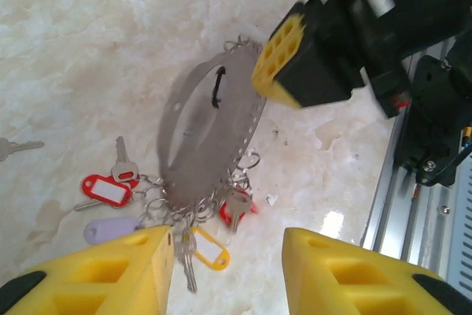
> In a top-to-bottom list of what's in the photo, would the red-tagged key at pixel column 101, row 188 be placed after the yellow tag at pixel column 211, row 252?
no
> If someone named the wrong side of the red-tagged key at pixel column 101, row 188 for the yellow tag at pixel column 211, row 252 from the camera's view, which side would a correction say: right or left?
right
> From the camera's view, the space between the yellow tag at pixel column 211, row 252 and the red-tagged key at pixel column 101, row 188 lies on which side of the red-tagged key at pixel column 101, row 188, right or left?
right
